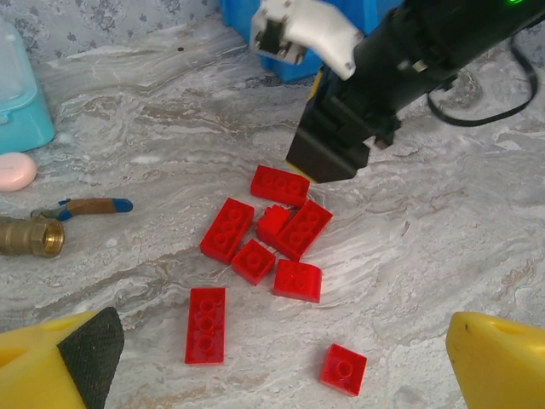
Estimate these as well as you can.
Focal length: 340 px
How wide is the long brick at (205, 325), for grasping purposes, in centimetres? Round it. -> 3cm, roughly.
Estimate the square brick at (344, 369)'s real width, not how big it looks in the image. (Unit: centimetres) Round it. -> Roughly 3cm.
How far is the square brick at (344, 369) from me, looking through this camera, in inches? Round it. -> Maybe 11in.
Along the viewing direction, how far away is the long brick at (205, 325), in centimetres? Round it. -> Roughly 29cm from the viewpoint.
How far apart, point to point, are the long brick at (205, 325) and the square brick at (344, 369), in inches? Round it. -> 5in or so.
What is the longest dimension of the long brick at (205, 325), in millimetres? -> My estimate is 63mm.
